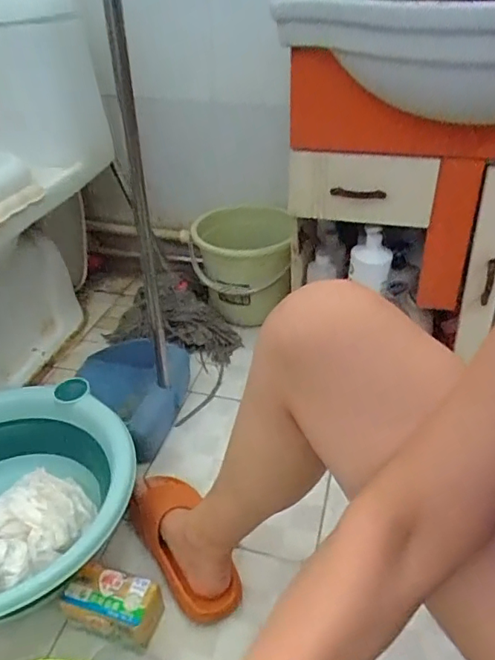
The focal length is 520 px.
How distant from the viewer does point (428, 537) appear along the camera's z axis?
0.343 m

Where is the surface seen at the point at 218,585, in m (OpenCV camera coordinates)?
(-0.038, 0.327, 0.667)

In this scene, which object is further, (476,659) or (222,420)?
(222,420)

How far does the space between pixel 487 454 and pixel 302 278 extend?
750 millimetres

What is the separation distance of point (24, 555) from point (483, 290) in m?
0.783

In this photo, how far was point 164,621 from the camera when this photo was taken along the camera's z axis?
0.660 metres

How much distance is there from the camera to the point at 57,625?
26.28 inches

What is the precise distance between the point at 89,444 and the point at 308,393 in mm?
516

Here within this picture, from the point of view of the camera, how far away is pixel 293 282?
1044 mm

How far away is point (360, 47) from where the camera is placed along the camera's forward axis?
71.3 cm

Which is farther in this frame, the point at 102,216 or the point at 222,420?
the point at 102,216

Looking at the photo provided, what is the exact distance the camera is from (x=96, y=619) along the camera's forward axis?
2.086ft

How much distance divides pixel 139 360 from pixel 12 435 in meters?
0.295

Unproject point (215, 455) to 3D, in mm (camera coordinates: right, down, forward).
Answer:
(-54, 215, 889)

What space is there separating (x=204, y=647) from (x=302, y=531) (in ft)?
0.655

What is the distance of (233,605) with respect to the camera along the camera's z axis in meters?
0.674

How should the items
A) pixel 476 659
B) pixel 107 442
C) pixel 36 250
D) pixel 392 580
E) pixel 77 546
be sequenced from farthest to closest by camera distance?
pixel 36 250, pixel 107 442, pixel 77 546, pixel 476 659, pixel 392 580

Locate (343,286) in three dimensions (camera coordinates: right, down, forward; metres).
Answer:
(0.078, -0.036, 0.427)

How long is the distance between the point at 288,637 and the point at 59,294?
1.047 m

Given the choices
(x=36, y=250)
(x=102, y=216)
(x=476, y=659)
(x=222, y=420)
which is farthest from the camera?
(x=102, y=216)

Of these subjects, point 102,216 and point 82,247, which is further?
point 102,216

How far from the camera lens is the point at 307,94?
2.616 feet

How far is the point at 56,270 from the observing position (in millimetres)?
1164
